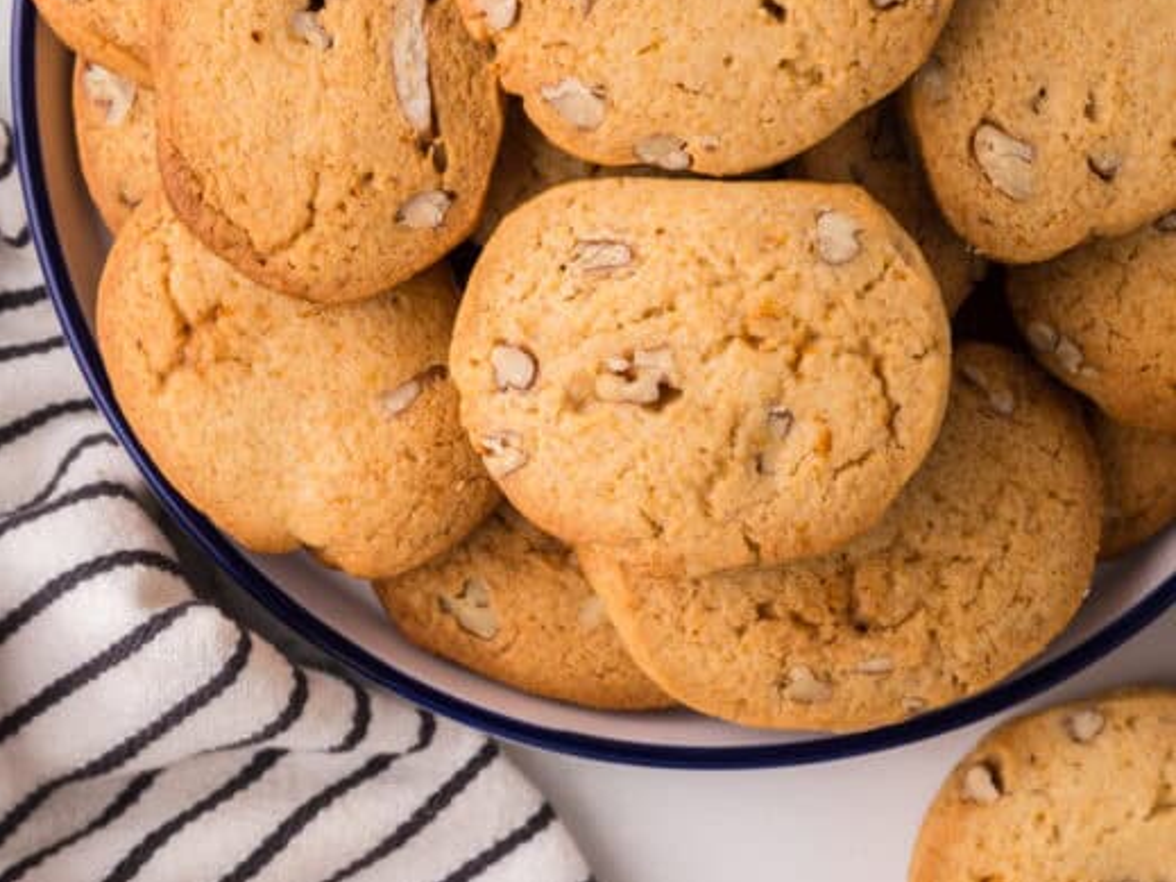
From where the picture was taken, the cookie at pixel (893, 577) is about 414 mm away.
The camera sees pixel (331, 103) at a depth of 396 mm.
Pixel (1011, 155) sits 384 mm from the camera.
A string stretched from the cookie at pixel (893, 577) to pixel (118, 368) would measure 112 mm.
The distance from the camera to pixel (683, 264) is 381 mm.
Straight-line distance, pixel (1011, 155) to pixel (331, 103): 88 mm.
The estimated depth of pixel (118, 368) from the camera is 427 mm.
